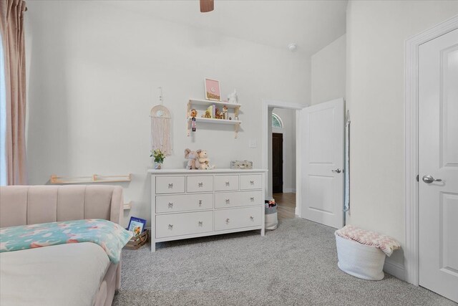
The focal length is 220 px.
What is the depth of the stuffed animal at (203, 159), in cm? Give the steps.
Edge pixels: (202, 149), (202, 169)
Real size ≈ 25.0 cm
Apparent size = 169 - 149 = 20 px
Depth = focal length × real size / apparent size = 220 × 25.0 / 20 = 275.0 cm
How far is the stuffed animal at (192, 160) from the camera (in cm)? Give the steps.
Edge pixels: (188, 148), (188, 169)
Real size ≈ 26.3 cm
Apparent size = 169 - 148 = 21 px
Depth = focal length × real size / apparent size = 220 × 26.3 / 21 = 275.5 cm
